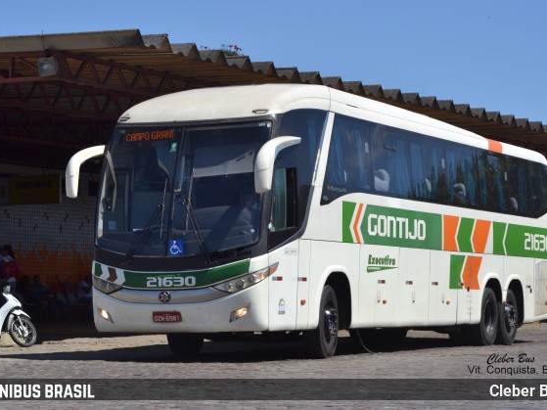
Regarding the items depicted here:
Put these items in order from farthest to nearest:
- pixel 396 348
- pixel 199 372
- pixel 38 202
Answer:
pixel 38 202
pixel 396 348
pixel 199 372

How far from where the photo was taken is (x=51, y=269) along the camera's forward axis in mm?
37434

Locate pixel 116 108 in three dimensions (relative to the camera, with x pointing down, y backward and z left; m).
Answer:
(-2.03, -27.54, 3.28)

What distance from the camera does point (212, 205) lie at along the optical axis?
15.8 m

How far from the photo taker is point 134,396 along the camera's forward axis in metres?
11.2

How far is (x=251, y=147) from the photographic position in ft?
52.4

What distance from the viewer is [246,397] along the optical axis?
441 inches

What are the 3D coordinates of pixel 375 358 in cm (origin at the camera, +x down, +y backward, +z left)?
(206, -1772, -137)

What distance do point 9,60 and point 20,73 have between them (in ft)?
5.71

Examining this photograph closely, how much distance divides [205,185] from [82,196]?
23165 mm

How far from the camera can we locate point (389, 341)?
23.2m

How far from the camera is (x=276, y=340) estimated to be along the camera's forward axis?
57.9 feet

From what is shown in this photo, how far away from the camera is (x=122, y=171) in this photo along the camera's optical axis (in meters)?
16.5

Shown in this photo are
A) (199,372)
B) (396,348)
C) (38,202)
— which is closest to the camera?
(199,372)

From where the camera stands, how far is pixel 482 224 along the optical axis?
73.5ft

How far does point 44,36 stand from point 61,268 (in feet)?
59.2

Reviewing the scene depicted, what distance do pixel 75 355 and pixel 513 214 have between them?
9.08 m

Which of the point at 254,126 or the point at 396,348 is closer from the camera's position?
the point at 254,126

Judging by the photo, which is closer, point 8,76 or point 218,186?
point 218,186

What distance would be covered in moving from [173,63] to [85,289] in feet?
50.2

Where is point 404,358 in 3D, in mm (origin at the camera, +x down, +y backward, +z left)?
(2044, -17551, -1744)

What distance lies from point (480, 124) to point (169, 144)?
16.9 metres
